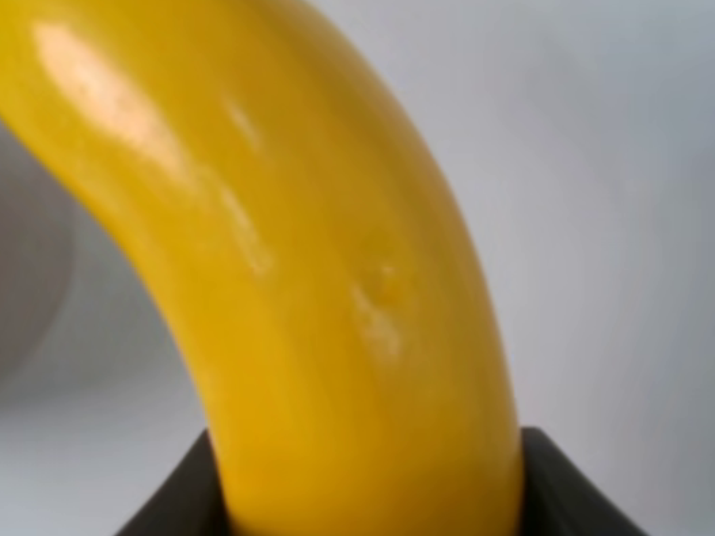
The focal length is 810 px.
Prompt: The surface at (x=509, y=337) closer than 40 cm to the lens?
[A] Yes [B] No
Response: [A] Yes

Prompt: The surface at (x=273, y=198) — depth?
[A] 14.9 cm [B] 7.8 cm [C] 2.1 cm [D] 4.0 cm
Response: [B] 7.8 cm

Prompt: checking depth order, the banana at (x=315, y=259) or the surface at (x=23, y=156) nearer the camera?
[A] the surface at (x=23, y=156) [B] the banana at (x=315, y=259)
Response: [B] the banana at (x=315, y=259)

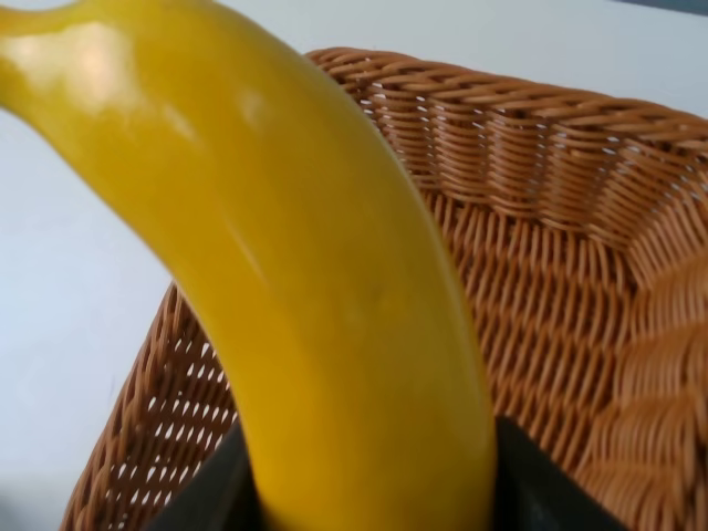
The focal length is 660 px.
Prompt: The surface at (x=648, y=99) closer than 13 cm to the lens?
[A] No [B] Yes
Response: [A] No

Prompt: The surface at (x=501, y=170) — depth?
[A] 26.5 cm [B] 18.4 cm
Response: [A] 26.5 cm

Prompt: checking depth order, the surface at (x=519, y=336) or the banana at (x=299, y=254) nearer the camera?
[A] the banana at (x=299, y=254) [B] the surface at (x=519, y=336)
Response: [A] the banana at (x=299, y=254)

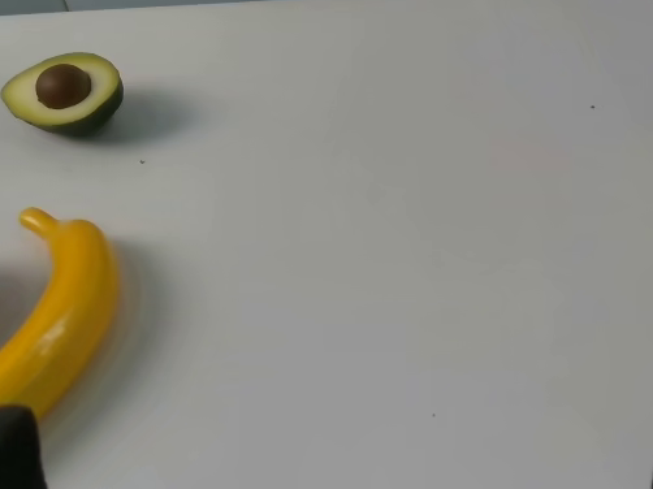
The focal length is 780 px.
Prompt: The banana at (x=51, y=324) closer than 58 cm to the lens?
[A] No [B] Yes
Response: [B] Yes

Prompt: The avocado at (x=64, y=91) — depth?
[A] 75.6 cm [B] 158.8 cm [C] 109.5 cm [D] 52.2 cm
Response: [D] 52.2 cm

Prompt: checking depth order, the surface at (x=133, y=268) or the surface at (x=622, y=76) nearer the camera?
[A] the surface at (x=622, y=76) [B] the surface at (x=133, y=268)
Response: [B] the surface at (x=133, y=268)

